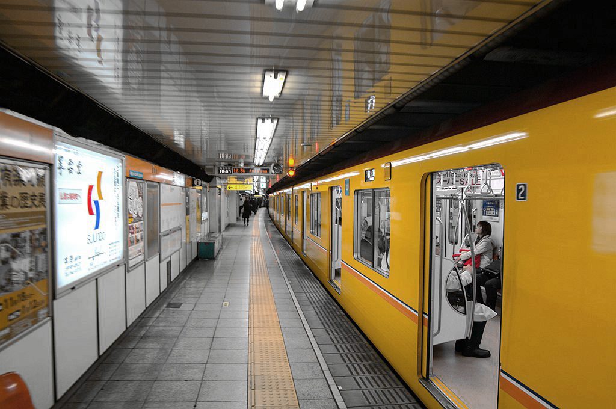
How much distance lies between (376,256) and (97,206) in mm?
3308

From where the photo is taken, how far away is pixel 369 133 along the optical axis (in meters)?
4.23

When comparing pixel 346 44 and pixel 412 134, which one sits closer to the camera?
pixel 346 44

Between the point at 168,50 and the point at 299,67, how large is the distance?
35.4 inches

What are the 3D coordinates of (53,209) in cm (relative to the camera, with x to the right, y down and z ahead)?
(-205, 4, 291)

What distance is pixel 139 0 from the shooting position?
5.80ft

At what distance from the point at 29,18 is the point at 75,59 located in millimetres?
645

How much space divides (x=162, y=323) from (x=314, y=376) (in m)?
2.65

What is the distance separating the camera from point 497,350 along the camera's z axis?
13.6 feet

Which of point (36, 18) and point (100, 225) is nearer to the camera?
point (36, 18)

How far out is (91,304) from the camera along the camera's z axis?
3.66 metres

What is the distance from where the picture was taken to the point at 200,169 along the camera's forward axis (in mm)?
11984

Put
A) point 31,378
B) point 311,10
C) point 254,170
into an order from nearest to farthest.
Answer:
point 311,10 < point 31,378 < point 254,170

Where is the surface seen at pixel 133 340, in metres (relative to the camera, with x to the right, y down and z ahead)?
(-2.22, 1.72, 4.60)

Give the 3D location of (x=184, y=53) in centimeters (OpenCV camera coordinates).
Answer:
(-82, -101, 243)

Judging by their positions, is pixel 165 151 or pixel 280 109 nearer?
pixel 280 109

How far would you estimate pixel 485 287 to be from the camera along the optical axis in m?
5.05

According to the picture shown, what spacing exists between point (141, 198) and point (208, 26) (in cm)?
389

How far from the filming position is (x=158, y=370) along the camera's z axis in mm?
3814

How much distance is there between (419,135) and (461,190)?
2.65 m

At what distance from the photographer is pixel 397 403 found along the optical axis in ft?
10.8

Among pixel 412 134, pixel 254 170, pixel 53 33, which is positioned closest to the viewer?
pixel 53 33

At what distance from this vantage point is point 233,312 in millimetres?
5797
